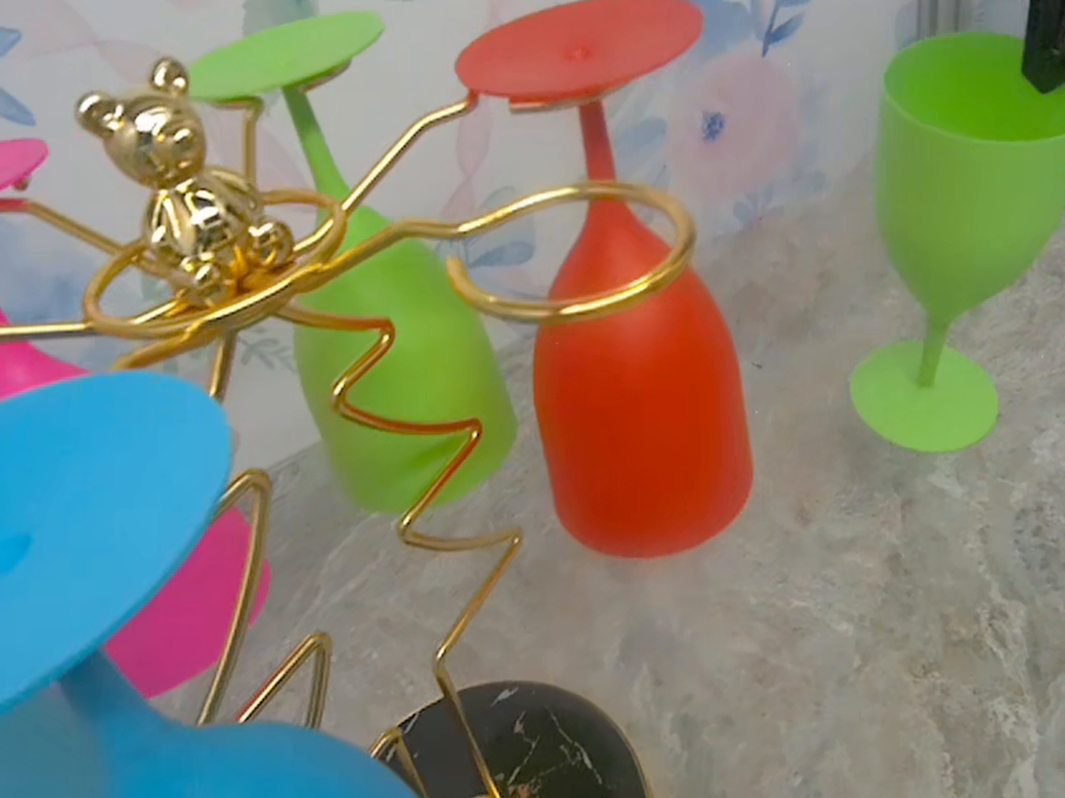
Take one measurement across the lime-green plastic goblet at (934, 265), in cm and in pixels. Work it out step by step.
Physical size ~ 19.9 cm
Opposite edges: (877, 432), (1012, 39)
Size in pixels = sqrt((1012 - 877)**2 + (432 - 39)**2) = 416 px
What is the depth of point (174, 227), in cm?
22.5
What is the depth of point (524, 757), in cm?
43.0
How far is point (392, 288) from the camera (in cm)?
35.5
